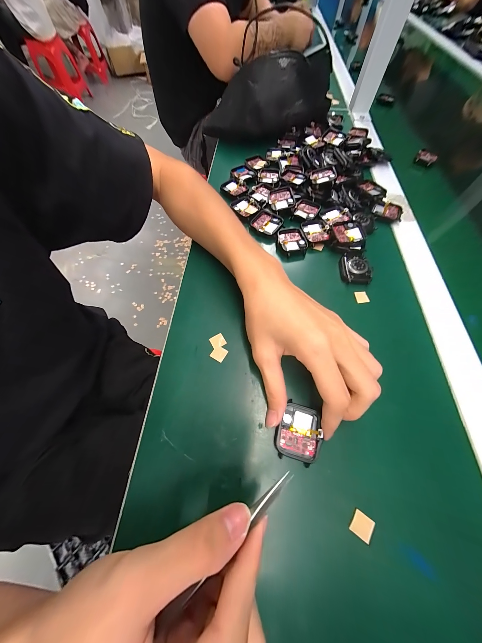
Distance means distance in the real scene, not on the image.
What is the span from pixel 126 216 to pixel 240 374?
0.241 m

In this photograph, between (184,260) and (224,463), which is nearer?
(224,463)

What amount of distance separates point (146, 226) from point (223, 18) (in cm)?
110.4

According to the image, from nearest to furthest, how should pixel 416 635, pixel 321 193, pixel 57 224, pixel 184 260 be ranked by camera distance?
pixel 416 635 → pixel 57 224 → pixel 321 193 → pixel 184 260

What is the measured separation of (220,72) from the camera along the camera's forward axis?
22.89 inches

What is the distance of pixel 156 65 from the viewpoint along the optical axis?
0.764 m

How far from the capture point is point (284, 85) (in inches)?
15.72

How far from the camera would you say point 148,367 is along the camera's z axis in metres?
0.383

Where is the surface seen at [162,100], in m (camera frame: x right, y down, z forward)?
(-0.328, -0.919, 0.852)

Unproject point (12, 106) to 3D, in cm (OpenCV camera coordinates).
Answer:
(-17.5, -16.5, 15.7)

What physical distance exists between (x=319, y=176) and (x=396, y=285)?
20.7cm

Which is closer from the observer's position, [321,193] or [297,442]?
[297,442]

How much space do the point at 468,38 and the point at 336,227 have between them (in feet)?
4.032

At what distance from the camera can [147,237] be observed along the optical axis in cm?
135.8

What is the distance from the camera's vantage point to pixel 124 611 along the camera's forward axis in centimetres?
9.6

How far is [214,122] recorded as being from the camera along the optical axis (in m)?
0.424

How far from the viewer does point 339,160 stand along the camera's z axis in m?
0.334

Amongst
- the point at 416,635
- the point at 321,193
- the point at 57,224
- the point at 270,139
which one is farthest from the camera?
the point at 270,139

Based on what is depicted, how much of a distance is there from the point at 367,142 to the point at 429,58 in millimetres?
1519

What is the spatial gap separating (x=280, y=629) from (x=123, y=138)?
1.644 ft

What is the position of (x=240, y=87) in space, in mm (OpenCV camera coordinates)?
(0, -474, 416)

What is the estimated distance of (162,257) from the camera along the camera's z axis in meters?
1.279

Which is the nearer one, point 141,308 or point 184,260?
point 141,308
